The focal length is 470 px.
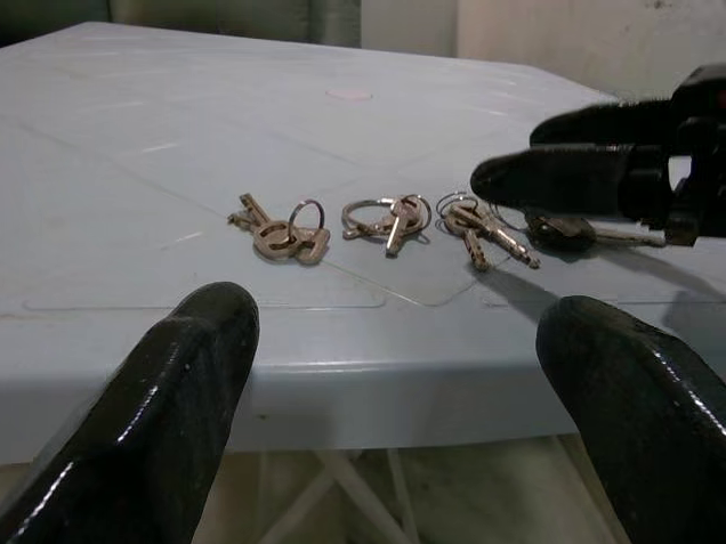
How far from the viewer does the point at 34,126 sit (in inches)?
12.55

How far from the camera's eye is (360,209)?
251 millimetres

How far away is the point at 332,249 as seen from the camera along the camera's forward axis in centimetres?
21.5

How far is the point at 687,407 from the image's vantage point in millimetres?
62

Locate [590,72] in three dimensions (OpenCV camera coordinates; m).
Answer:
(0.454, -0.399, 0.917)

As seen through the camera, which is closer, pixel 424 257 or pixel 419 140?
pixel 424 257

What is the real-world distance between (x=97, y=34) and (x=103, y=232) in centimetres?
63.2

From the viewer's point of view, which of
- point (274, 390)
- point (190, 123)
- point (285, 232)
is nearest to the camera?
point (274, 390)

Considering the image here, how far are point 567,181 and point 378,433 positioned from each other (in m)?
0.116

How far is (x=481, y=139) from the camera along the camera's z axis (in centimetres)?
39.1

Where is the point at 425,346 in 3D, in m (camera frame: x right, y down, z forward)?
(0.022, 0.026, 0.164)

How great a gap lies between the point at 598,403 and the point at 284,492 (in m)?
0.868

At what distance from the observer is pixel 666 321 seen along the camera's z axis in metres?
0.189

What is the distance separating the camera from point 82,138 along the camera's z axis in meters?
0.306

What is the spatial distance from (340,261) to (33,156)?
20.4cm

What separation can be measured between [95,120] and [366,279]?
0.894ft

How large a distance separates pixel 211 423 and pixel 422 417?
102 mm

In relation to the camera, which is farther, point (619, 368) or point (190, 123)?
point (190, 123)

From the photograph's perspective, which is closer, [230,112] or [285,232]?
[285,232]

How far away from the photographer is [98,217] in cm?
21.9

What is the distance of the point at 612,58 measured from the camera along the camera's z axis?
867mm

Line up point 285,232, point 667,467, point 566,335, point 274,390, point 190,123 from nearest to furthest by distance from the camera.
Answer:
point 667,467 < point 566,335 < point 274,390 < point 285,232 < point 190,123

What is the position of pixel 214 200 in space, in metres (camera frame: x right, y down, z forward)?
(-0.078, -0.038, 0.245)
